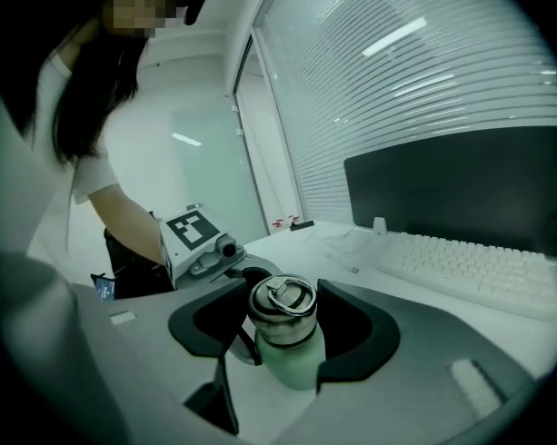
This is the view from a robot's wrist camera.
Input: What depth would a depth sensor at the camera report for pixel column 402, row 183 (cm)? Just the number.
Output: 25.5
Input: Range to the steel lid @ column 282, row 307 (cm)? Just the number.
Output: 8.0
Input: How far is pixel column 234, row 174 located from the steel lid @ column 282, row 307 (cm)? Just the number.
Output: 155.6
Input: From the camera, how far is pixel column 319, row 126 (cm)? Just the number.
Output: 45.9
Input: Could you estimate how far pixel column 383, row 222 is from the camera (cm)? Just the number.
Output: 33.8
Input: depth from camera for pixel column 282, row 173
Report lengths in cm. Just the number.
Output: 184.9
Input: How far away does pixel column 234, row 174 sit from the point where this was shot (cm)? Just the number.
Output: 143.8
